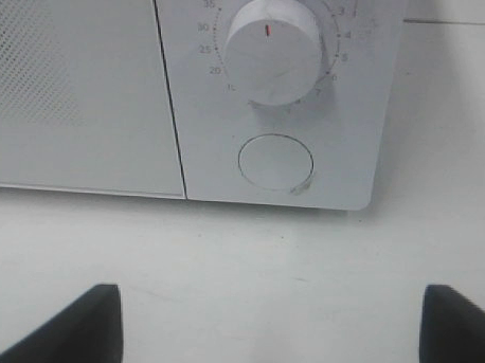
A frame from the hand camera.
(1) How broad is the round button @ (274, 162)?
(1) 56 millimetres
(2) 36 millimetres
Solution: 2
